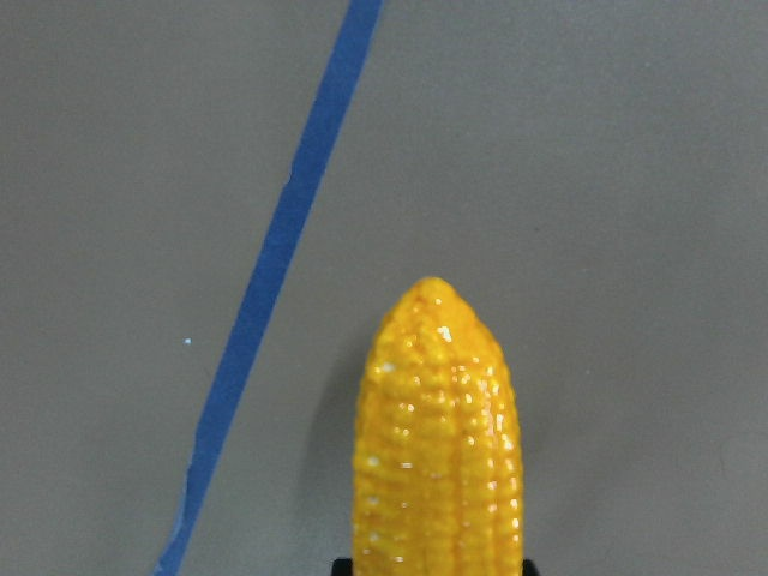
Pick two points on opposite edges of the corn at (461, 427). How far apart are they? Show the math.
True span ~ 3.8 cm
Endpoints: (357, 427), (519, 427)
Span in the image = 519 - 357 = 162 px
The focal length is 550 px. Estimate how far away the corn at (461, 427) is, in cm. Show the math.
Depth = focal length * true span / span in the image = 550 * 3.8 / 162 = 12.9 cm
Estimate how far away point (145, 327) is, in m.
0.176
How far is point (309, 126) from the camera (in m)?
0.165
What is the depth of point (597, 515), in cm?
18.2
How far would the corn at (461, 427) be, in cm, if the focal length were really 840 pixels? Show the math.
Depth = focal length * true span / span in the image = 840 * 3.8 / 162 = 19.7 cm
